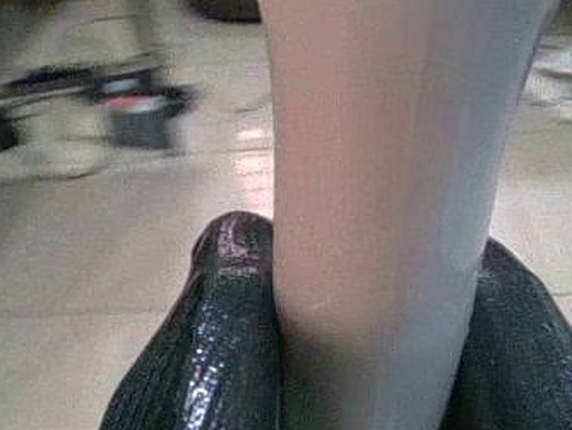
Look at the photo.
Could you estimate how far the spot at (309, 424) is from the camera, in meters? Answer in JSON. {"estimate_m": 0.071}
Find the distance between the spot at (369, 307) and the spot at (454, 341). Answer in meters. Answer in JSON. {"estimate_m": 0.012}
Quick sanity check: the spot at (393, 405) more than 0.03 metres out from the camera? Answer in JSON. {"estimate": true}
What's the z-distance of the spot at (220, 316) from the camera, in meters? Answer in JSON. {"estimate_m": 0.064}
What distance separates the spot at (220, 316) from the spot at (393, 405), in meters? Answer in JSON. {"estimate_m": 0.020}
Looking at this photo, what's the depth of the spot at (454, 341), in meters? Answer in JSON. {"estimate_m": 0.069}
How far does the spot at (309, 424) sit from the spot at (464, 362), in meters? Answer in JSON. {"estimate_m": 0.017}
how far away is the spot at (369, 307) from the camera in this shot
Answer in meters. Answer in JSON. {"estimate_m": 0.063}
